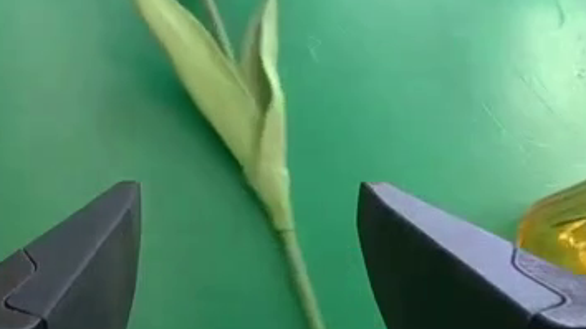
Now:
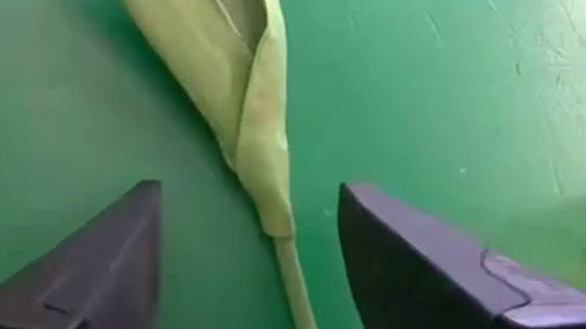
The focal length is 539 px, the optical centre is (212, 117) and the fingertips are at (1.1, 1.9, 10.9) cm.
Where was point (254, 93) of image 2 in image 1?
[266, 139]
